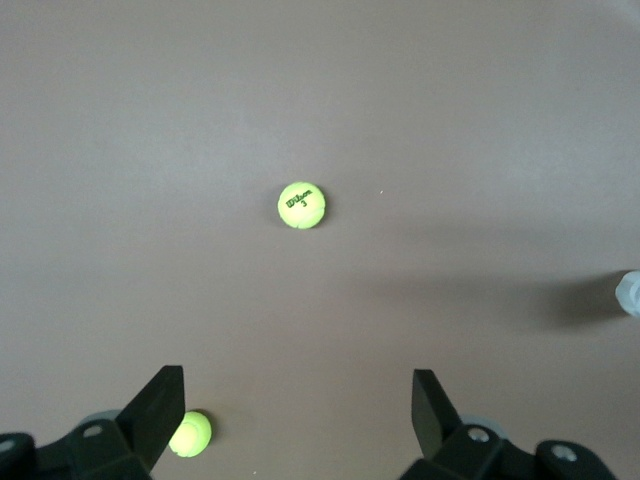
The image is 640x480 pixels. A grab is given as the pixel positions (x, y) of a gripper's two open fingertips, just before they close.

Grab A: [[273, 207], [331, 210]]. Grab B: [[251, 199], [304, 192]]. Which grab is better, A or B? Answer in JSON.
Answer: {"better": "A", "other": "finger_hits_object"}

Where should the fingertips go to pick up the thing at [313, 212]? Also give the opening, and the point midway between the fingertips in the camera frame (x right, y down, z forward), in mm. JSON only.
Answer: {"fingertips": [[291, 178], [314, 232]], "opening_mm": 87, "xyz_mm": [-30, -57, 575]}

